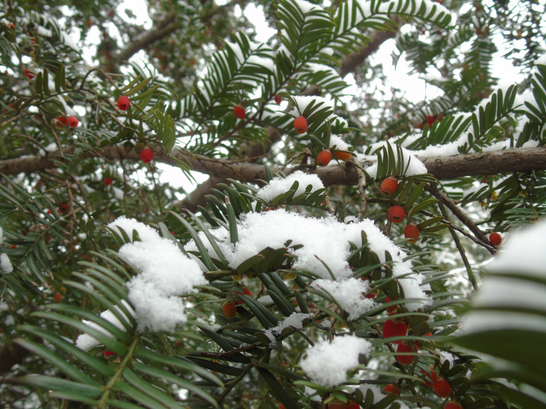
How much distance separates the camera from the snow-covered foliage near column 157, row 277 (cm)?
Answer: 15 cm
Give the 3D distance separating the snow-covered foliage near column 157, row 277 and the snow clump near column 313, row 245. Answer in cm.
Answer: 7 cm
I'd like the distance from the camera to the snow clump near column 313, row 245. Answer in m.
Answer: 0.17 m
